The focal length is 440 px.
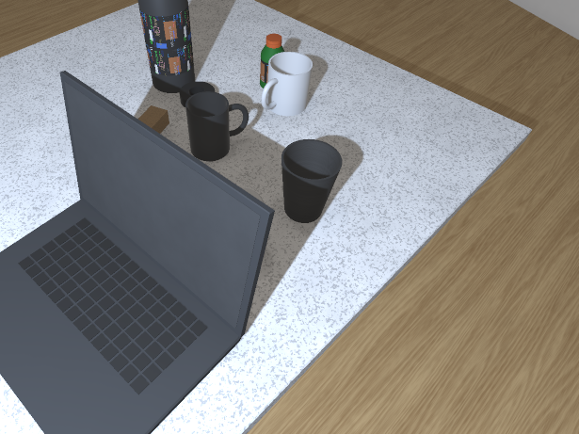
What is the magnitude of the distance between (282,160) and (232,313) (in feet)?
0.72

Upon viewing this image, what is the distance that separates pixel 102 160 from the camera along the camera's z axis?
0.55 metres

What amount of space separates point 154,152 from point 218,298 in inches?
7.49

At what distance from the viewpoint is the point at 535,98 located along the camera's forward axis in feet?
7.91

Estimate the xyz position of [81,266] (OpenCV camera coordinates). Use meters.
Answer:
(-0.287, 0.069, 0.571)

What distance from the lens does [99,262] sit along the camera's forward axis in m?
0.58

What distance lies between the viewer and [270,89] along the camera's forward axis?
0.81 meters

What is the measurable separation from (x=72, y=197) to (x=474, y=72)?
2.43 m

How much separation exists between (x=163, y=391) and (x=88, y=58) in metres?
0.76

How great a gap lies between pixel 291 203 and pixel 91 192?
294 mm

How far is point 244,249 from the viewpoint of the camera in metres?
0.44

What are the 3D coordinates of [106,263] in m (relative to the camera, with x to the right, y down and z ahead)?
(-0.253, 0.064, 0.578)

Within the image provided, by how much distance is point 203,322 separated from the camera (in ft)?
1.77

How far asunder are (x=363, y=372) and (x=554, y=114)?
173.1 centimetres

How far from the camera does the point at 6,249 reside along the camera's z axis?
577 mm

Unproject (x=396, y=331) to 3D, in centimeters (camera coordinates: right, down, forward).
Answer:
(35.0, 38.1, 149.0)

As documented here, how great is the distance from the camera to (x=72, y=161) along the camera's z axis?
713 millimetres

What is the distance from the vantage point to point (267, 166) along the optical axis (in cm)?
74.4
